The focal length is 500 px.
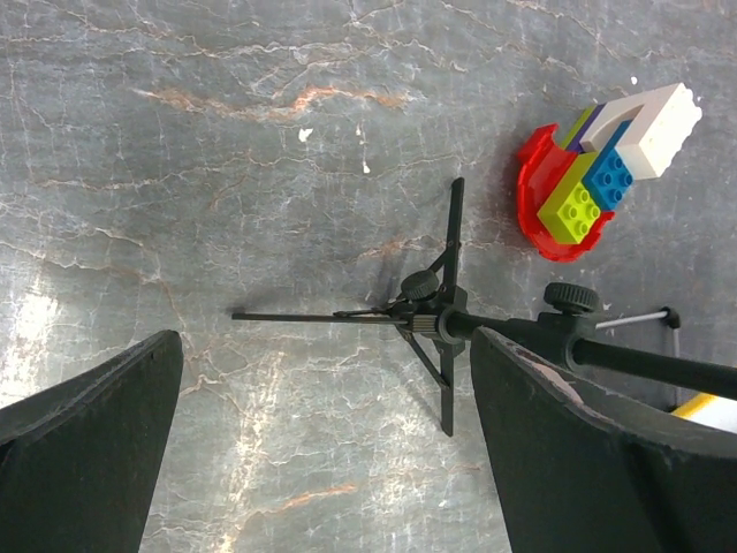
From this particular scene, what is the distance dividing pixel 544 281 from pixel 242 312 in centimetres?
25.3

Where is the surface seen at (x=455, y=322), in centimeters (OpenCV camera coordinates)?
(4.7, 2.5, 27.6)

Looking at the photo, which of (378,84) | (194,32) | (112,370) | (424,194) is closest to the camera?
(112,370)

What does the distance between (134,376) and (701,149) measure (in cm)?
57.9

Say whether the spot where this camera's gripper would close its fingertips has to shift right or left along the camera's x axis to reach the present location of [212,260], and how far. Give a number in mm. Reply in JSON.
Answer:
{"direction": "left", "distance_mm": 79}

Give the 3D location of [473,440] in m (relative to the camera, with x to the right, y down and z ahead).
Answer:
(0.081, 0.128, 0.395)

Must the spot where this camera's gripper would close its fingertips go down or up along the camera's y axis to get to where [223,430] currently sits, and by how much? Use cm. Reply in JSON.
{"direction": "down", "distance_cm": 7.5}

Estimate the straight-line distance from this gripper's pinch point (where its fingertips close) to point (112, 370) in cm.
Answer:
6.1

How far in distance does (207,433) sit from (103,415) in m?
0.216

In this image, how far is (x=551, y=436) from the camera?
0.097 meters

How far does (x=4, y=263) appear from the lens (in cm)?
23.6

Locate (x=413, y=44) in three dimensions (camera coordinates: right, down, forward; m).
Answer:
(0.031, -0.160, 0.347)

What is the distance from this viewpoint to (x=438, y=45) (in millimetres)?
357

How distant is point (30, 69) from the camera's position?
0.237 m

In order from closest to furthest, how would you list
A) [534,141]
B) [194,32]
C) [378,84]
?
[194,32]
[378,84]
[534,141]

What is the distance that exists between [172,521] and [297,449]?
0.085m

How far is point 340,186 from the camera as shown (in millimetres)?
326

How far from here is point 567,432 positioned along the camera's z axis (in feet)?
0.297

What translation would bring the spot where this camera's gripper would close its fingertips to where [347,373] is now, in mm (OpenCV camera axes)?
(-2, 47, 188)

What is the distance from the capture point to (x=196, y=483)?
0.290m

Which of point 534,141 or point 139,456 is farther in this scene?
point 534,141

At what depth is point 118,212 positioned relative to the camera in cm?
26.1

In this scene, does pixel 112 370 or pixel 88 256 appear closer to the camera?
pixel 112 370

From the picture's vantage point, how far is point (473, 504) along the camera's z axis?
39.9 cm

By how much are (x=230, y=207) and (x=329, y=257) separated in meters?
0.072

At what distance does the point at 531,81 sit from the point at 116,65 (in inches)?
11.91

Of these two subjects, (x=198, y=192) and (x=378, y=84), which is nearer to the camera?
(x=198, y=192)
